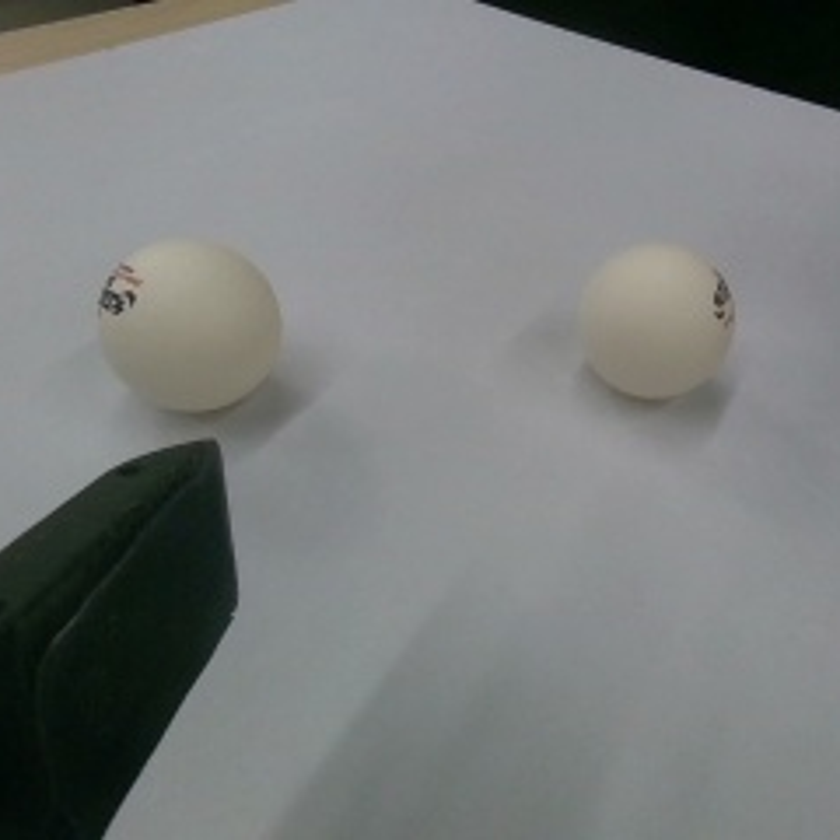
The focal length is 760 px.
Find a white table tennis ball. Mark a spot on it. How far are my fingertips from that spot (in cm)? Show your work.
Where the fingertips would meet: pixel (572, 470), depth ≈ 11.4 cm
White table tennis ball: pixel (190, 309), depth ≈ 16.1 cm
Ahead = object depth − fingertip depth = 16.1 − 11.4 = 4.7 cm
Right of the fingertips ≈ -7.7 cm
Down from the fingertips ≈ -3.1 cm
Distance = √(ahead² + right² + down²) = √(4.7² + (-7.7)² + (-3.1)²) = 9.5 cm
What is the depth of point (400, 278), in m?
0.235
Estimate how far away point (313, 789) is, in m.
0.127
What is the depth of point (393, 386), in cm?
20.0
